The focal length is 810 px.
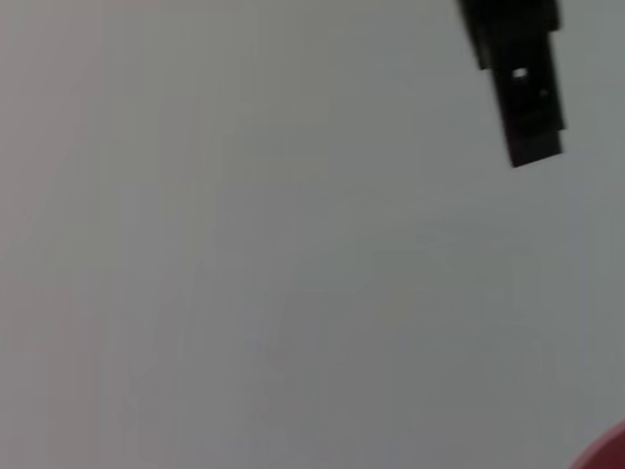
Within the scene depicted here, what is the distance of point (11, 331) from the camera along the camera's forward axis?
0.502 meters

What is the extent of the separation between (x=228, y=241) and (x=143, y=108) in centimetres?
10.9

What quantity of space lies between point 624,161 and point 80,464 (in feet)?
1.311

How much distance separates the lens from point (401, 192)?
0.530m

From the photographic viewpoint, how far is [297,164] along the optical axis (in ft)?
1.740

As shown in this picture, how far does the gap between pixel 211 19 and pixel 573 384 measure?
0.339m

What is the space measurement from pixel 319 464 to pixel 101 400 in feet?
0.441

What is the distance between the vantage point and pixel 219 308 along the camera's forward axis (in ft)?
1.643

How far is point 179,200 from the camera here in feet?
1.721

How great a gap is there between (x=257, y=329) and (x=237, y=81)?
170 mm

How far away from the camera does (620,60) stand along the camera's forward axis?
583 mm

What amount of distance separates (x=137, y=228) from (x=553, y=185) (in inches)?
10.82

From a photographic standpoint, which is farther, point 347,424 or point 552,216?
point 552,216

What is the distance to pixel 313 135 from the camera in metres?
0.538

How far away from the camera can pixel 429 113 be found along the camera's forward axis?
552mm

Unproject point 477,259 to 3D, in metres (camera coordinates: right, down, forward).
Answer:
(0.105, 0.016, 0.517)

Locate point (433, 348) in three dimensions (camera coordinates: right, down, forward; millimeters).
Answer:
(73, 69, 490)

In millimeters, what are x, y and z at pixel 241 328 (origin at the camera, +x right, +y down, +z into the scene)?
(-43, 58, 495)

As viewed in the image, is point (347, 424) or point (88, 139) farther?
point (88, 139)

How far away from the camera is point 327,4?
1.868ft
